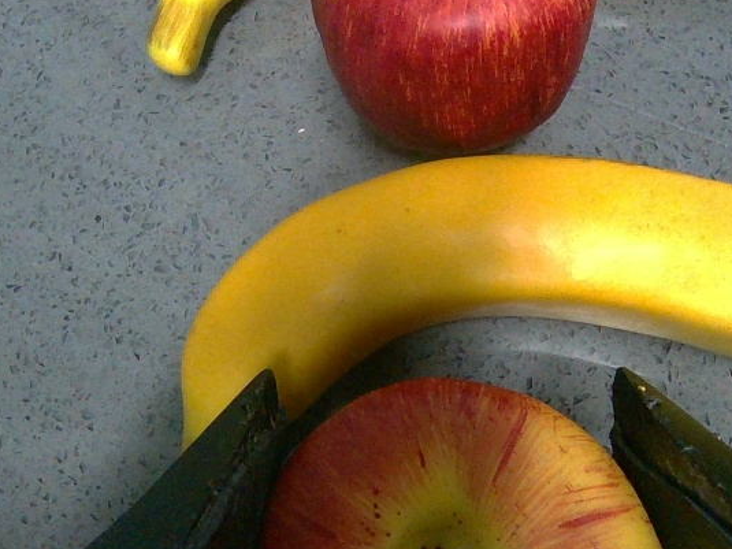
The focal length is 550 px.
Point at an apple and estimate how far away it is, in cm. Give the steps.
Pixel: (435, 481)
Opposite edges: (277, 481), (627, 481)
Apparent span = 627 - 277 = 350 px
True span: about 5.1 cm
Distance from the camera = focal length * true span / apparent span = 550 * 5.1 / 350 = 8.0 cm
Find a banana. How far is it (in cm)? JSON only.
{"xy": [706, 263], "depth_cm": 11.1}
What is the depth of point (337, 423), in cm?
8.7
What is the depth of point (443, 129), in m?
0.129
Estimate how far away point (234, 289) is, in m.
0.128
